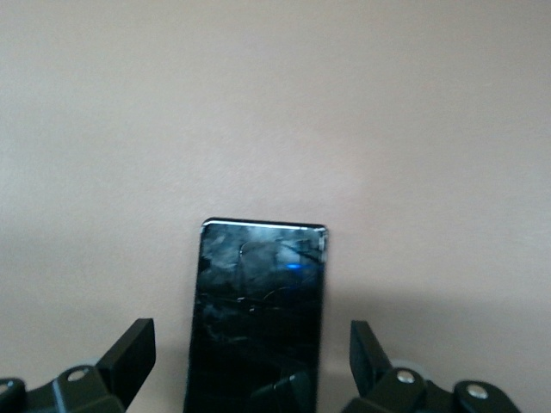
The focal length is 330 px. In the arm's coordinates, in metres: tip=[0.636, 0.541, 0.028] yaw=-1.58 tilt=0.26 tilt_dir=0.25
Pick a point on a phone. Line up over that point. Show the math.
Phone: at (259, 287)
Going straight down, the gripper lands at: (261, 318)
Gap right in the picture ≈ -0.001 m
Gap up in the picture ≈ 0.017 m
Picture right, in the arm's axes = (cos(yaw), sin(yaw)) = (cos(-1.58), sin(-1.58)) = (-0.009, -1.000)
Picture up, in the arm's axes = (-sin(yaw), cos(yaw)) = (1.000, -0.009)
Move = gap right × picture right + gap up × picture up = -0.001 × (-0.009, -1.000) + 0.017 × (1.000, -0.009) = (0.017, 0.001) m
Target = tip + move = (0.636, 0.541) + (0.017, 0.001) = (0.653, 0.542) m
Distance to move = √(0.017² + 0.001²) = 0.017 m
Lined up before the move (within 0.02 m)? 0.017 < 0.02, so yes
